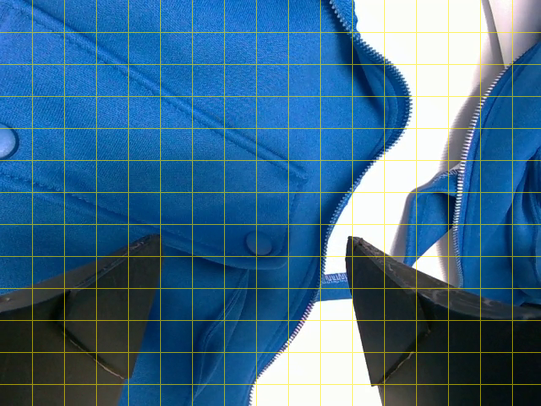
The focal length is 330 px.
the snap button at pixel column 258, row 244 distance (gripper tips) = 4 cm
